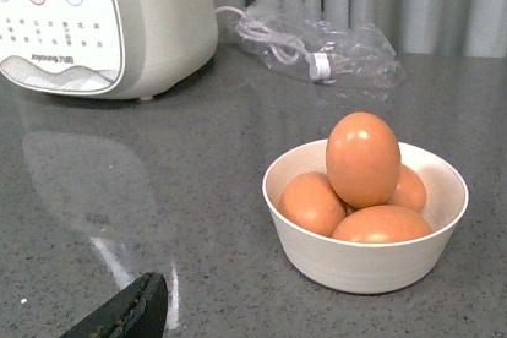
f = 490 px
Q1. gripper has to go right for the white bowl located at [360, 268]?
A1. yep

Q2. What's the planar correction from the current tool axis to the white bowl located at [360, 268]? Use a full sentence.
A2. The alignment correction needed for the white bowl located at [360, 268] in the gripper's own frame is 1.4 cm right and 9.6 cm down.

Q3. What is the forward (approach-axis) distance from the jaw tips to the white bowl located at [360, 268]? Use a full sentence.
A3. Ignoring sideways offset, the white bowl located at [360, 268] is ahead of the fingertips along the gripper's pointing direction by 11.9 cm.

